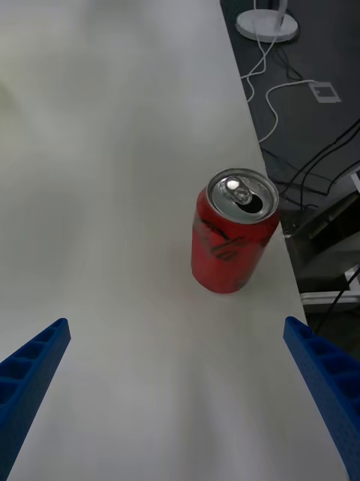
<question>Does the can fit in 7.6 centimetres of space side to side?
(A) No
(B) Yes</question>
<answer>B</answer>
<question>I'd like the distance from the camera to the can.
(A) 31 centimetres
(B) 21 centimetres</question>
<answer>B</answer>
